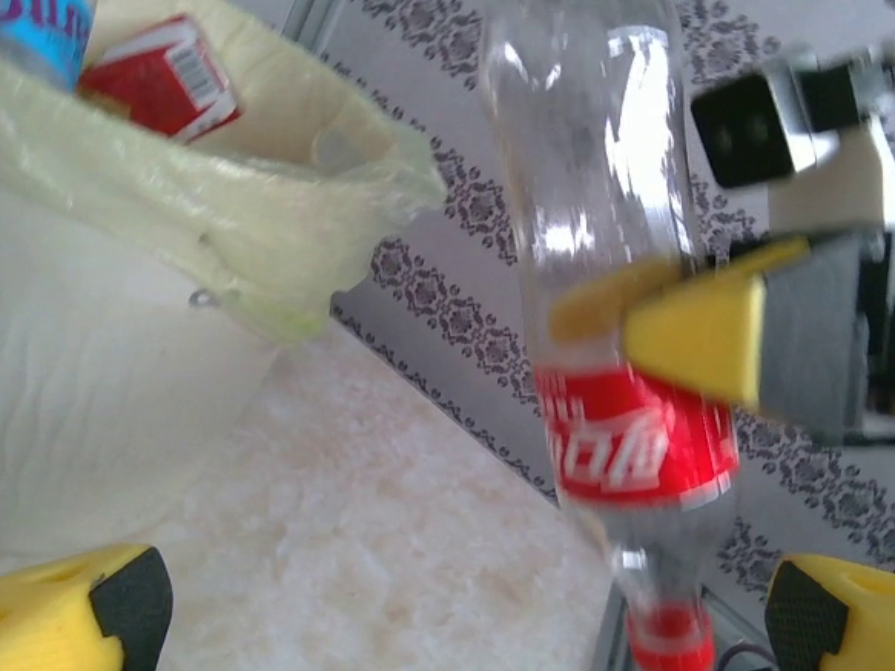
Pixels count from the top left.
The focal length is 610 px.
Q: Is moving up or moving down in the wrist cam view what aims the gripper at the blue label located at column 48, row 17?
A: Up.
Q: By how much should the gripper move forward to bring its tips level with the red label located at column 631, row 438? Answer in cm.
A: Around 8.5 cm.
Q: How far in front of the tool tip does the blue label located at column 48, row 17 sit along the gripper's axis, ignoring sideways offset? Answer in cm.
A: Around 25.8 cm.
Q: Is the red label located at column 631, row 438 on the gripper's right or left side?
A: Right.
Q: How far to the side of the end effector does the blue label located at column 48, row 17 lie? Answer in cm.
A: 20.1 cm left.
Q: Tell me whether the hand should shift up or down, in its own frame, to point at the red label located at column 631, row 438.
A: Down.
